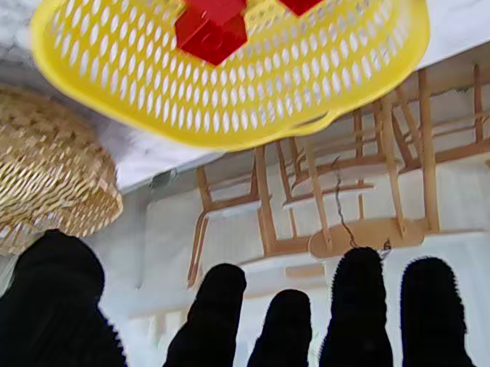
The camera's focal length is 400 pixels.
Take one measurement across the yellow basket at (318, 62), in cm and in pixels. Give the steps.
Actual size: about 18.5 cm
Opposite edges: (32, 47), (425, 47)
Size in pixels = 425 - 32 = 393 px
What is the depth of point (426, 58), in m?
0.328
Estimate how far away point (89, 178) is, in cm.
31.3
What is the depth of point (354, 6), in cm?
23.3
